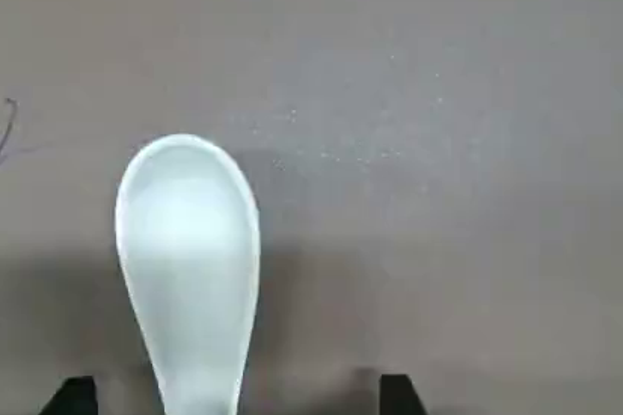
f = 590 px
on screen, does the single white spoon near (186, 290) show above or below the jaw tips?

above

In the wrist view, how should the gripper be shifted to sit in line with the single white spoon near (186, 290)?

left 0.014 m and up 0.029 m

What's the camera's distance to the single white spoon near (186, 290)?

0.146 m

